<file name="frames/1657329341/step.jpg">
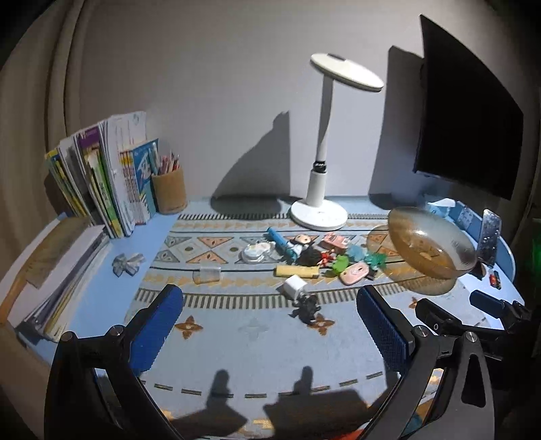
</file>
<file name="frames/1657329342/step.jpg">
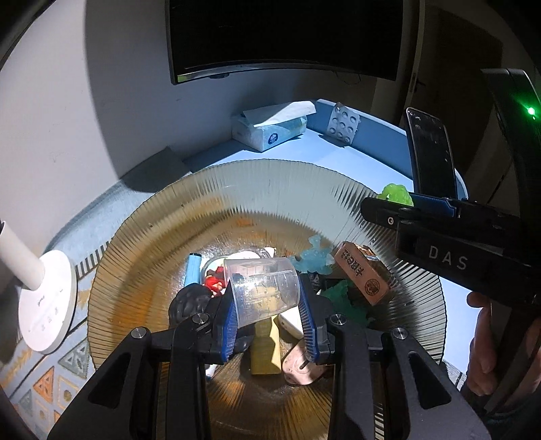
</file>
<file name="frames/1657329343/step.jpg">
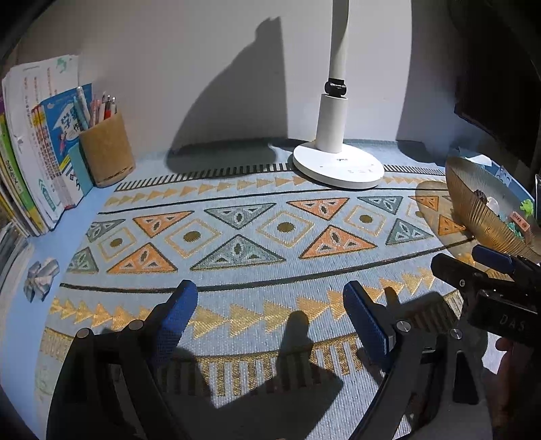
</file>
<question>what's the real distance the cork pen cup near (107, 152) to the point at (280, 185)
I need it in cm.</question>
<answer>31.1 cm</answer>
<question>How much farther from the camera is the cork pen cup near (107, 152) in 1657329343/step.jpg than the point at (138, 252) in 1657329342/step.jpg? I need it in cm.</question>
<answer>11.2 cm</answer>
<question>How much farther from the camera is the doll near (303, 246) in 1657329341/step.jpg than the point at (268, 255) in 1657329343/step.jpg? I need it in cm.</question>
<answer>21.4 cm</answer>
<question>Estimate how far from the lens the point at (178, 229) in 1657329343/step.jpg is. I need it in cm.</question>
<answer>21.5 cm</answer>
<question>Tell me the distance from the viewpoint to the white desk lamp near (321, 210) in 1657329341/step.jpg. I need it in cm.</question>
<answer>55.8 cm</answer>
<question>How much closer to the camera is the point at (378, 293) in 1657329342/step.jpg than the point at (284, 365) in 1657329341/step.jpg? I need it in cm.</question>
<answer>9.9 cm</answer>
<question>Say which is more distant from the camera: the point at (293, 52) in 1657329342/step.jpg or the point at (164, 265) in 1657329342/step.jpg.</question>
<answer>the point at (293, 52) in 1657329342/step.jpg</answer>
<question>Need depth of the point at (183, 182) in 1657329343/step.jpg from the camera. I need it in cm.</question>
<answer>29.0 cm</answer>
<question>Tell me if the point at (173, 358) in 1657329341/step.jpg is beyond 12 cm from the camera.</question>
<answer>yes</answer>
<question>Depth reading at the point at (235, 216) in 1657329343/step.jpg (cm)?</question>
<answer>23.2 cm</answer>
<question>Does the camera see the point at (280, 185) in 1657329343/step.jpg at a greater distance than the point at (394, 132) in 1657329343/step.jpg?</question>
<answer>no</answer>
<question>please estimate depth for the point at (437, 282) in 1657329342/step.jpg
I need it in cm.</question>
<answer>11.6 cm</answer>
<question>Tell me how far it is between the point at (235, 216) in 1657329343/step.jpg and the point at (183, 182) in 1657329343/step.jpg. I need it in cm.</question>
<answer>12.0 cm</answer>
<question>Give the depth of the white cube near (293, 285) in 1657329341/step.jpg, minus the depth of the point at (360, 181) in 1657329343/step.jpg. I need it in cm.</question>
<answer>5.4 cm</answer>
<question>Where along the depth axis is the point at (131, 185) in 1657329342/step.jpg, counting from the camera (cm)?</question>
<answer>28.0 cm</answer>
